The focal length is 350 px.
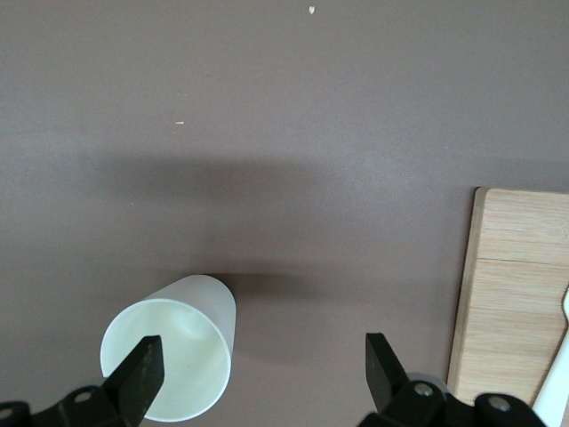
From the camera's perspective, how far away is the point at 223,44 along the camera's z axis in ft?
0.820

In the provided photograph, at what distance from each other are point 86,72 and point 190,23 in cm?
8.6

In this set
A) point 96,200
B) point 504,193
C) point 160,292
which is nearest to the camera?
point 160,292

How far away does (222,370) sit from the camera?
0.213m

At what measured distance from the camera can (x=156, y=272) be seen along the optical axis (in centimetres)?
27.3

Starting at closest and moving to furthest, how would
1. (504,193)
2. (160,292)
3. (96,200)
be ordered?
(160,292) < (504,193) < (96,200)

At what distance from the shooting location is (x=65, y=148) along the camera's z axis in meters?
0.262

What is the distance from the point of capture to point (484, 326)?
256 mm

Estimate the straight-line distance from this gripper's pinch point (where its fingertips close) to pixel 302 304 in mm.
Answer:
112

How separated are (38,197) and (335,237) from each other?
0.769ft

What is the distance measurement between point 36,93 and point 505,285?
0.379 metres

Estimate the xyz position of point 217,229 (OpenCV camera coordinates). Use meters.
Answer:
(-0.054, 0.012, 0.267)

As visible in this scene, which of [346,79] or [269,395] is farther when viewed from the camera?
[269,395]

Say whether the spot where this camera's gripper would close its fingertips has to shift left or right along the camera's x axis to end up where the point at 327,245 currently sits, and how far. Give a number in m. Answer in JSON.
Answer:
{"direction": "right", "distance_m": 0.042}

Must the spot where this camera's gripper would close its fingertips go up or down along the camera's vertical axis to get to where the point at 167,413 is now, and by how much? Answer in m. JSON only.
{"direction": "down", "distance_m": 0.059}

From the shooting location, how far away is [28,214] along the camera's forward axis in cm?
26.9

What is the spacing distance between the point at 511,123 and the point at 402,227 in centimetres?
11.0

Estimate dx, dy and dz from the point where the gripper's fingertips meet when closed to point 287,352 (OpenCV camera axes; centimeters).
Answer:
(1.2, 5.2, 11.4)

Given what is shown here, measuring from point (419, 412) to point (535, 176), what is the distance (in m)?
0.236

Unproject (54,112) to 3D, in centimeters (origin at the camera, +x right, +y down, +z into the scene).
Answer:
(-17.6, -7.8, 25.9)

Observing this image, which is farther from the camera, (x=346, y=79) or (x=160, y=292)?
(x=346, y=79)

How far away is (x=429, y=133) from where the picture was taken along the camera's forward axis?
0.832 ft

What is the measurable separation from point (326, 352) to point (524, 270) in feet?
0.526

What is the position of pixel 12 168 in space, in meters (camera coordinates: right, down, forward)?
(-0.213, -0.036, 0.265)

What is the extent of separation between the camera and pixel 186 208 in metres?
0.266

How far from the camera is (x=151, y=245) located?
0.886 feet

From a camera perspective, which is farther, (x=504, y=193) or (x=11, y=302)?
(x=11, y=302)
